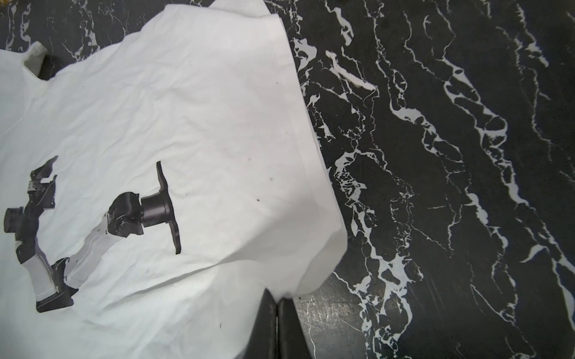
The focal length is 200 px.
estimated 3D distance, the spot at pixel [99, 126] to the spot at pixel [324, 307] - 38.3 cm.
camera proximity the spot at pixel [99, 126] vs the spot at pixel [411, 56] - The spot at pixel [411, 56].
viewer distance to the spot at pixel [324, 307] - 20.9 cm.
